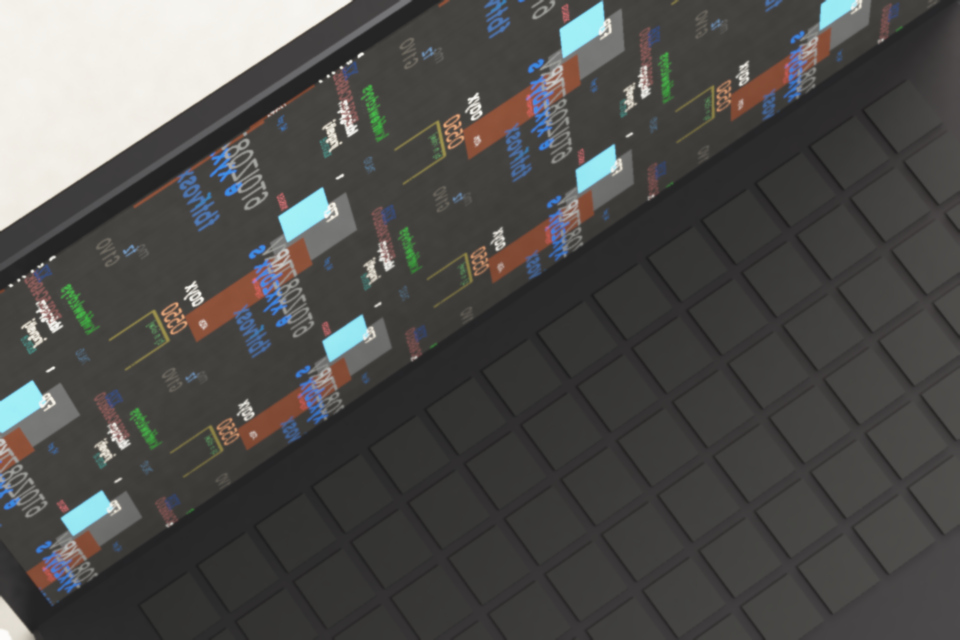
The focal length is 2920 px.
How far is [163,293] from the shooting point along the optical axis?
67.7cm

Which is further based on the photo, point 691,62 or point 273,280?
point 691,62

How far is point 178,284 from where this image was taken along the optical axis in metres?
0.678

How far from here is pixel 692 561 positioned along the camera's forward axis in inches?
31.35

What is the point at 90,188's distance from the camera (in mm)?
626

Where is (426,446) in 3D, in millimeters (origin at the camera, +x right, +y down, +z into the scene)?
(-15, 35, 807)

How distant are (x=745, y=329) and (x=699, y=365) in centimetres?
1.7

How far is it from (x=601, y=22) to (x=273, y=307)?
0.107 metres

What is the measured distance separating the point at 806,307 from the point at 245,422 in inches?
6.43

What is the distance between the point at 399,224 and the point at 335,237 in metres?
0.023

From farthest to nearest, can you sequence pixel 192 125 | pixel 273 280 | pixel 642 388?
1. pixel 642 388
2. pixel 273 280
3. pixel 192 125

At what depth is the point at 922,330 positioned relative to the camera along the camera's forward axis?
0.814 metres

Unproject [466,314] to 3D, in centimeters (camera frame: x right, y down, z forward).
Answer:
(-0.4, -0.2, 80.3)

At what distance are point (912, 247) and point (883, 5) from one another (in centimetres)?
6.8

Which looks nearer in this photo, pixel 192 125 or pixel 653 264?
pixel 192 125

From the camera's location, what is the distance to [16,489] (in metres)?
0.714

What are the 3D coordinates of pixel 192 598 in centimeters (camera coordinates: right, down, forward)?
(-7.8, 7.6, 79.6)

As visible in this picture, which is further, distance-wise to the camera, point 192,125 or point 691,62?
point 691,62

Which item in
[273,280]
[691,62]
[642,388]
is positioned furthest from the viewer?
[642,388]

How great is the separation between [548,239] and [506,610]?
10.1 cm

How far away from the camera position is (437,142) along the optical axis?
2.306ft

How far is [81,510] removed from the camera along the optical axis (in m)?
0.749

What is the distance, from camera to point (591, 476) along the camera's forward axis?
804 millimetres
